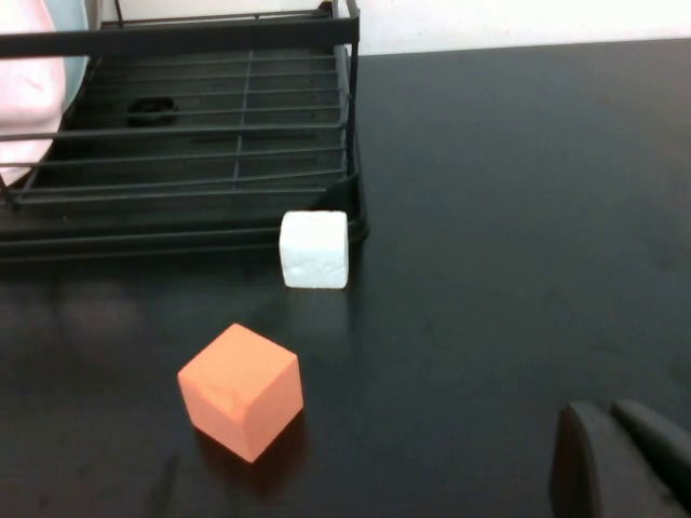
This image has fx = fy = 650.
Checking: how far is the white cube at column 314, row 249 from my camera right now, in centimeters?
36.8
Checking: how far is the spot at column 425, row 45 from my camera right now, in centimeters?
64.3
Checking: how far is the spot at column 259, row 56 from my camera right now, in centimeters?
59.3
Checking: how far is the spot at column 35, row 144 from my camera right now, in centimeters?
42.5
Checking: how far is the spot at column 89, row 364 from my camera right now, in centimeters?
33.1
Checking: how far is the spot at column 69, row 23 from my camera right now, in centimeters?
42.0
